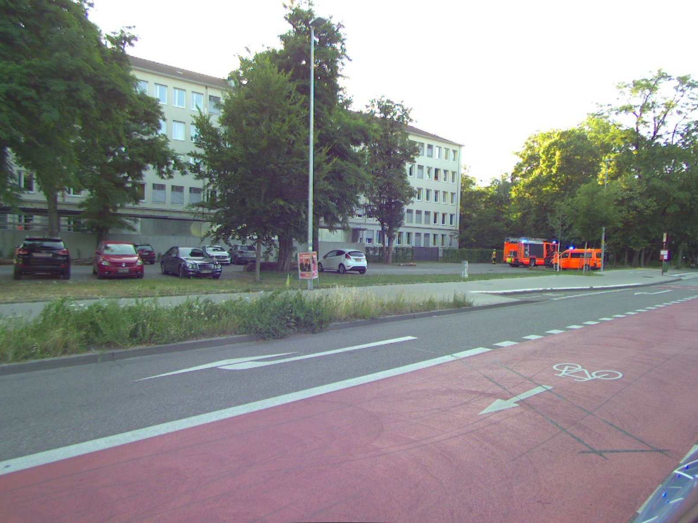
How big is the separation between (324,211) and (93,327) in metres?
16.9

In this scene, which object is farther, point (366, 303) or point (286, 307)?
point (366, 303)

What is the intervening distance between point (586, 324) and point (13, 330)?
1067 cm

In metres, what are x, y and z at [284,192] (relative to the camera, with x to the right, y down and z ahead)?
(-2.66, -2.71, 17.69)

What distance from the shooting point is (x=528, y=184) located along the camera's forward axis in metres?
61.0

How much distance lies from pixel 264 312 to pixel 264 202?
8.71 metres

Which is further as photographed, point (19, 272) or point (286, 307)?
point (19, 272)

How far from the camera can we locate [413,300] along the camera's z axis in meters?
11.5

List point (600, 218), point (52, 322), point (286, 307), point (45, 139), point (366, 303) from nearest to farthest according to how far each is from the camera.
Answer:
1. point (52, 322)
2. point (286, 307)
3. point (366, 303)
4. point (45, 139)
5. point (600, 218)

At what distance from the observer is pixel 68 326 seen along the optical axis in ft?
21.5

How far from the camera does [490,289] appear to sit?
17.4 metres

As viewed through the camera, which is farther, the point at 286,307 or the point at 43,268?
the point at 43,268

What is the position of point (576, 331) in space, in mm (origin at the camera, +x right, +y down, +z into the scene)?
(4574, 1345, 8813)

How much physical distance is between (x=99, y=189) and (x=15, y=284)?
1938cm

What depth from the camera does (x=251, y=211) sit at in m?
15.7

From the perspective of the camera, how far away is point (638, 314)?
11497mm

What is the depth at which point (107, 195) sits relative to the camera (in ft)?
96.1

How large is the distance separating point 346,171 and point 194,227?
1895 cm

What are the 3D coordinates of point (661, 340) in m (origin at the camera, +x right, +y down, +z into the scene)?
(5.57, 1.36, 7.86)

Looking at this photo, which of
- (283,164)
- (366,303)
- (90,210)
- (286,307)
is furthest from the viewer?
(90,210)

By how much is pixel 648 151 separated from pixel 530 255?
610 inches

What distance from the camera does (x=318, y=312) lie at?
9022 mm

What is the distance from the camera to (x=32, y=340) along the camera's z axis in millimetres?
6060
